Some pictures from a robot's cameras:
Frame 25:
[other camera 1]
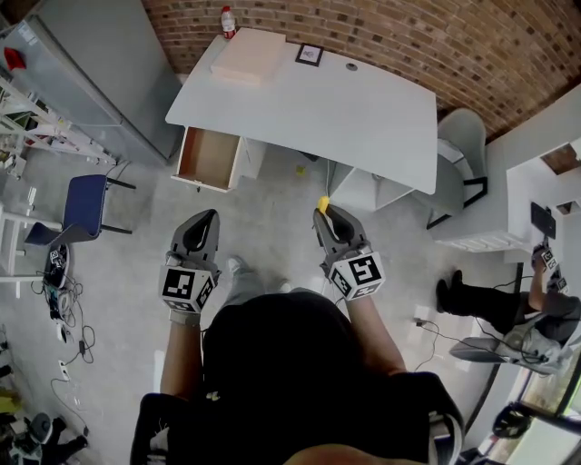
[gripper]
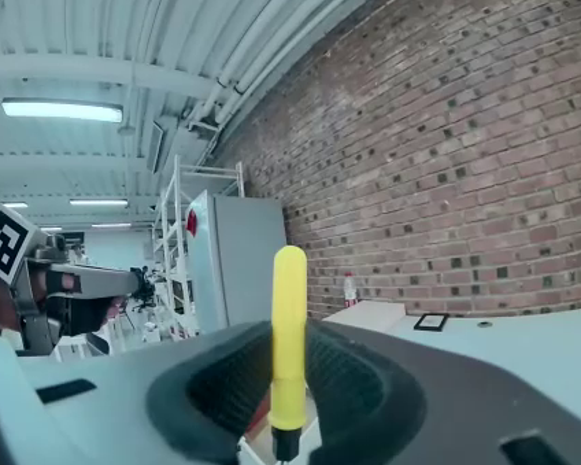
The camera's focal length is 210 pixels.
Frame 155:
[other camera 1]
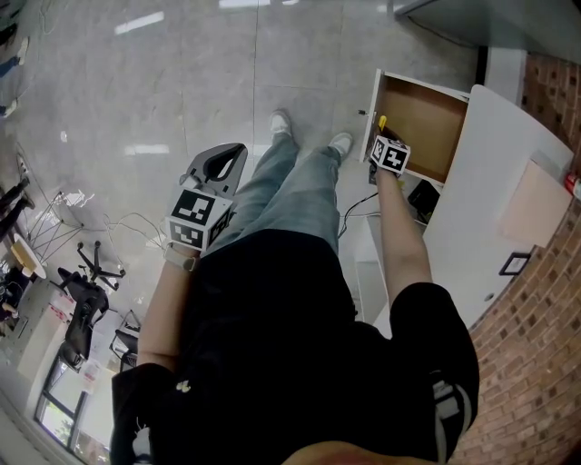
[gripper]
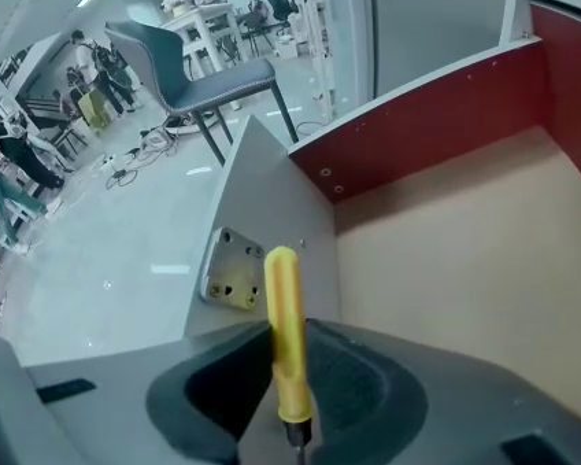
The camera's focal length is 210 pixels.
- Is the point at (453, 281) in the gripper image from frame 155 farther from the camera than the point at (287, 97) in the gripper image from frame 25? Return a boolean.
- false
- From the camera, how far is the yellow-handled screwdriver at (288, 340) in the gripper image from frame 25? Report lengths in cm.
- approximately 10.8cm
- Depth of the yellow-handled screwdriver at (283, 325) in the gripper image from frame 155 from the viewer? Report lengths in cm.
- approximately 10.5cm
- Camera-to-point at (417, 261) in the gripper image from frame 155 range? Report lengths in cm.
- approximately 17.4cm
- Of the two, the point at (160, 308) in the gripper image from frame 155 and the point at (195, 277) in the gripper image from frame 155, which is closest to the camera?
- the point at (195, 277) in the gripper image from frame 155
